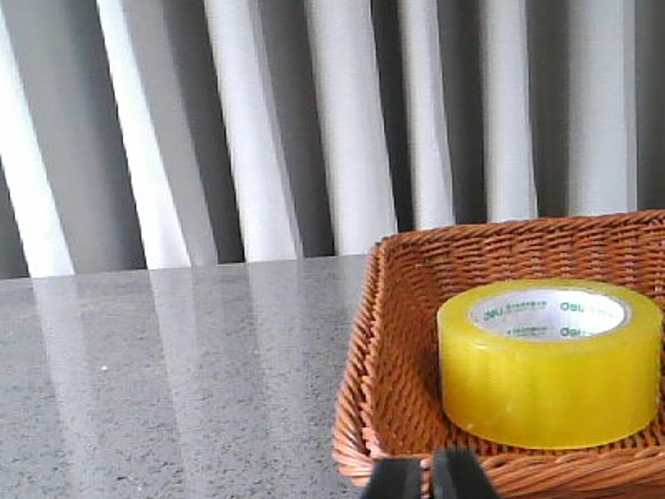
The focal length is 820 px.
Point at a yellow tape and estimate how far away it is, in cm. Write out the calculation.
Location: (547, 360)
Edge pixels: (441, 364), (659, 364)
Span in the image = 659 - 441 = 218 px
Actual span ≈ 10.2 cm
Distance = focal length · actual span / span in the image = 820 · 10.2 / 218 = 38.4 cm
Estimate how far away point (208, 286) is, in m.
0.702
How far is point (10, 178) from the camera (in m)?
0.735
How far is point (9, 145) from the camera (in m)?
0.722
